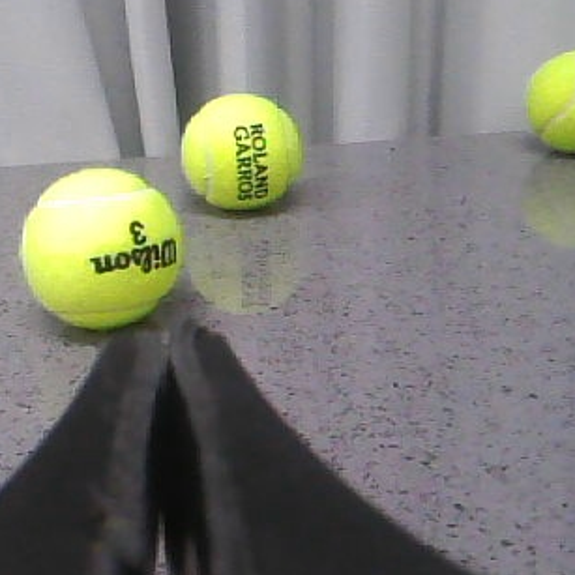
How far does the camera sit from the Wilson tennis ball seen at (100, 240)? 36.1 cm.
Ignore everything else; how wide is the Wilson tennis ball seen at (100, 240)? 6.5 cm.
